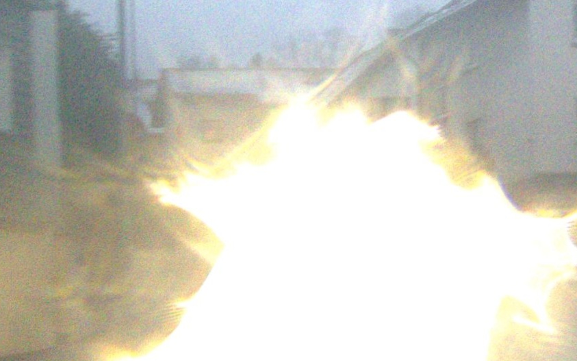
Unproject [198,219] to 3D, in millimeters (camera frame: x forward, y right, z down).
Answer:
(39884, -1527, 657)

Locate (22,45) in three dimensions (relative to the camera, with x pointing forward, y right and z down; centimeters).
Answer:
(2633, -294, -149)

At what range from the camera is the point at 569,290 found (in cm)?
5381

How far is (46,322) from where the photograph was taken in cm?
2628

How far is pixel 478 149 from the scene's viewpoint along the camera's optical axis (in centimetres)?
7035

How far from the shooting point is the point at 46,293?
2637 centimetres

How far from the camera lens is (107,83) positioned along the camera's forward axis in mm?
39757

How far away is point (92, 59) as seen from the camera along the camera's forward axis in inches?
1535

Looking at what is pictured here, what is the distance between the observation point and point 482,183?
70.1 m

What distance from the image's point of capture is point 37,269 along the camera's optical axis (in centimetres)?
2610

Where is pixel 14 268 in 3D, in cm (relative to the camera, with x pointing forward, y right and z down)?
(2532, -293, 94)

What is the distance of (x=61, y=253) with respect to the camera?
26.8 metres
